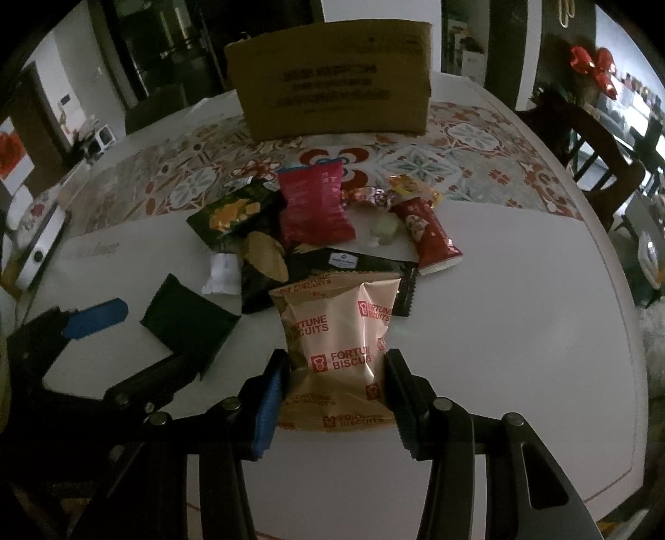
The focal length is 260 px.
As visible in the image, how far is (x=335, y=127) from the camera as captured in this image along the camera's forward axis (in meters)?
0.274

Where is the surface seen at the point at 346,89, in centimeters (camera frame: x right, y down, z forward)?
(1.1, -22.0, 22.4)

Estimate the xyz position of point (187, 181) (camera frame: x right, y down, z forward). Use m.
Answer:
(-0.198, -0.139, 0.280)

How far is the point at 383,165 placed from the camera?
235 millimetres

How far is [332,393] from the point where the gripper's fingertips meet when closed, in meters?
0.033

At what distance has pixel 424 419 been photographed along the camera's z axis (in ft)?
0.225

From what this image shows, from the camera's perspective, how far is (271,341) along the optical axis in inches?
6.12

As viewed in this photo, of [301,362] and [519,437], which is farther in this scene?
[301,362]

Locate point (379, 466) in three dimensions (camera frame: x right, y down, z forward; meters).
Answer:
(0.023, 0.097, 0.111)

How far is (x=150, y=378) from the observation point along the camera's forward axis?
8.7 centimetres

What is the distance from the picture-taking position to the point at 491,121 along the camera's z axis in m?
0.291

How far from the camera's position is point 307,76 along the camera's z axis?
0.694 ft

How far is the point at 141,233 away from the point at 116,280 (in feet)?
0.219

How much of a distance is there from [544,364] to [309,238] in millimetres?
189

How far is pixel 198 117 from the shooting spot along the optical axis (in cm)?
46.4

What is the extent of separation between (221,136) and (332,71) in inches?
9.20

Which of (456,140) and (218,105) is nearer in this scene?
(456,140)

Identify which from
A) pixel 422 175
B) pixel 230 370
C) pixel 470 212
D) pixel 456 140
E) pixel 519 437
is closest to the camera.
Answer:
pixel 519 437

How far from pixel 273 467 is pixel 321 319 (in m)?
0.095

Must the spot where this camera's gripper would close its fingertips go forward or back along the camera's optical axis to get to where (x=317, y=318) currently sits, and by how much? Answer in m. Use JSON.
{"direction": "back", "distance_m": 0.025}

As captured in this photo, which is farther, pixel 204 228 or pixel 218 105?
pixel 218 105

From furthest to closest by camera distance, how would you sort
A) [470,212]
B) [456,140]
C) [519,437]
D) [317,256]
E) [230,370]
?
[456,140], [470,212], [317,256], [230,370], [519,437]

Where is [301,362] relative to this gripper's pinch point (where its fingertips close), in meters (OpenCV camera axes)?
(-0.015, -0.006, -0.029)

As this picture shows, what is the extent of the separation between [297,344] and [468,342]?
104 millimetres

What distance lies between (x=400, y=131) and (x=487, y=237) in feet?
0.593

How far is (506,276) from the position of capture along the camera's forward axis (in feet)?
0.521

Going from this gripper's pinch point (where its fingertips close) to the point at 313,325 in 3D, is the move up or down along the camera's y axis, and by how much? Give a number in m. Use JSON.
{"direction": "up", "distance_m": 0.021}
